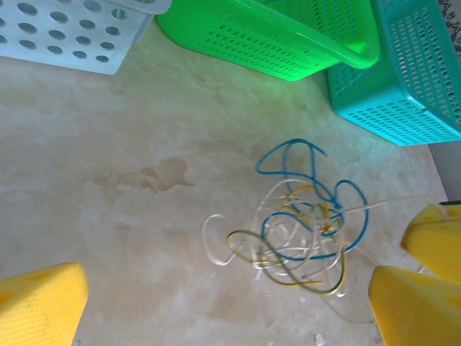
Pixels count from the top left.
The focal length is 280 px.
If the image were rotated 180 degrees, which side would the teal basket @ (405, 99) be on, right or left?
left
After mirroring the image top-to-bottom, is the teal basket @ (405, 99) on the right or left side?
right
